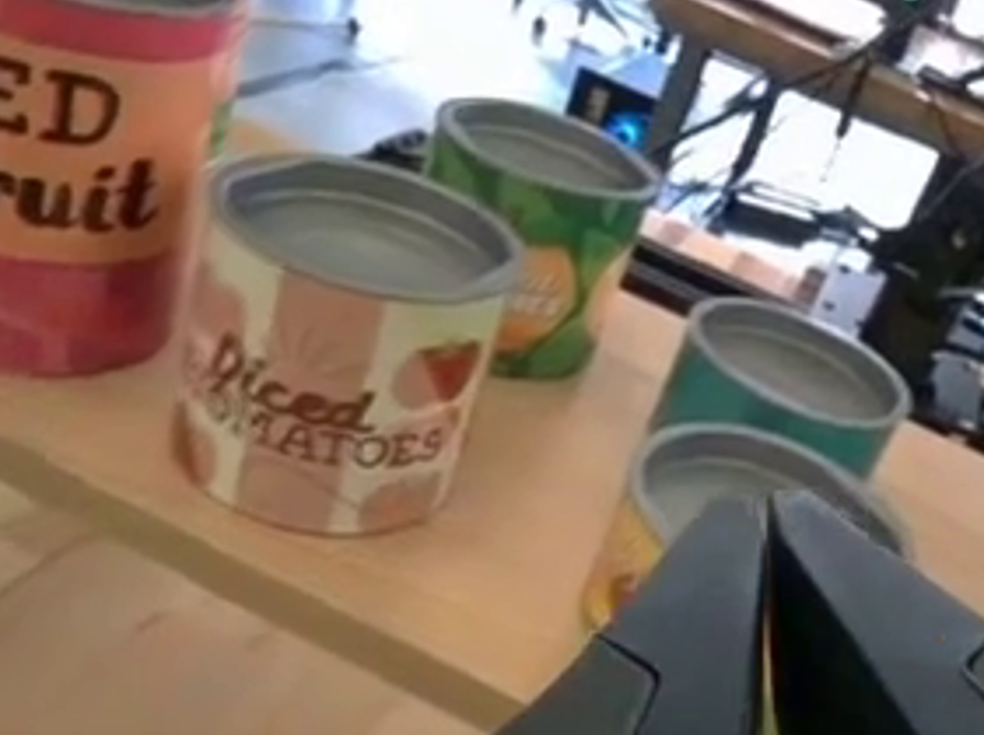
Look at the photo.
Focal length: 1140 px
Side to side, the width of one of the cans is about 0.059 m.
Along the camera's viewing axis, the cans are 0.212 m out.
